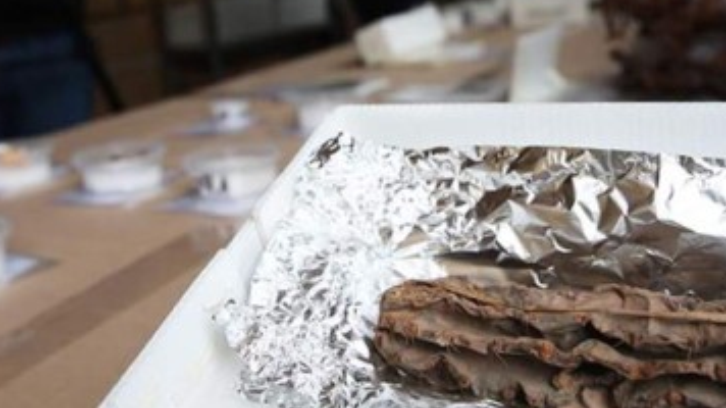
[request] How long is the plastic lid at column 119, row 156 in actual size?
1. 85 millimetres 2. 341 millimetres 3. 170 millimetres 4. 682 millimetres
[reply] 1. 85 millimetres
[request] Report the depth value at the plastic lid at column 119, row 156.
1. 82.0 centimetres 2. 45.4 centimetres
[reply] 1. 82.0 centimetres
